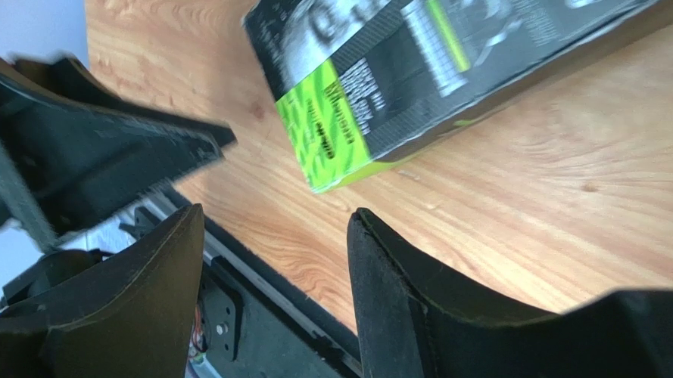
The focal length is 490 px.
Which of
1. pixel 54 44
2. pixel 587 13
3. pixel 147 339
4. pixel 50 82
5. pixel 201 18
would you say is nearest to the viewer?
pixel 147 339

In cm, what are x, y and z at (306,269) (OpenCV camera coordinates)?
(-2.1, 5.5, 34.0)

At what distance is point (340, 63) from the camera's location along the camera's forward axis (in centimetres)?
20.3

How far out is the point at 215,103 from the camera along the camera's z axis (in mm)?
376

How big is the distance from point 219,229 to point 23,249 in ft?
1.371

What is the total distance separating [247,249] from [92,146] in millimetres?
201

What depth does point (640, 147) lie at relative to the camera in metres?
0.185

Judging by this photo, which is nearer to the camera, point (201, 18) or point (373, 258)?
point (373, 258)

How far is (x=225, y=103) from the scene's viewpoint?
36.5 centimetres

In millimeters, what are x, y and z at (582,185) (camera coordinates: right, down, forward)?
(94, -2, 202)

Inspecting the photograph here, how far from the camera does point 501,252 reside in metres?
0.233

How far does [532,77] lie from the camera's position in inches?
6.46

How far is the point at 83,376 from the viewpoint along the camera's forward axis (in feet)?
0.195

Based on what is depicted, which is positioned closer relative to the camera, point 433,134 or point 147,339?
point 147,339

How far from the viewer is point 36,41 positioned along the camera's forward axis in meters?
0.555

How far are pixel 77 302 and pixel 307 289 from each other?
0.275m

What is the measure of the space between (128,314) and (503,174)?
18.2cm

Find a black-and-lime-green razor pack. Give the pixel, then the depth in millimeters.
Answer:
(500, 4), 151 millimeters
